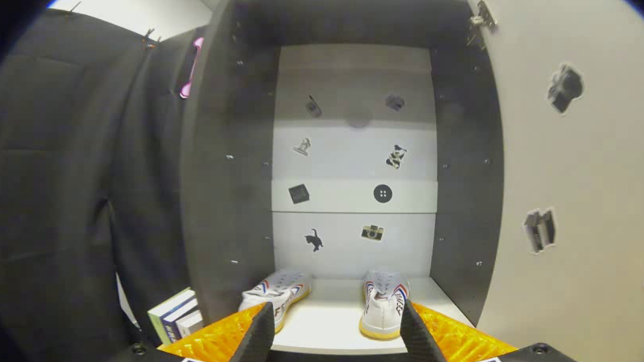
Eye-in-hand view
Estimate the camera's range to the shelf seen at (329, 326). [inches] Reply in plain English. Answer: Measured from the camera, the shelf seen at (329, 326) is 12.3 in away.
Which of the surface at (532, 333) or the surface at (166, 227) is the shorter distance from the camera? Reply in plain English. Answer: Looking at the surface at (532, 333) and the surface at (166, 227), what sits nearer the lens is the surface at (532, 333).
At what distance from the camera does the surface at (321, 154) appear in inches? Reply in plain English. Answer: The camera sees the surface at (321, 154) at a depth of 21.0 in.
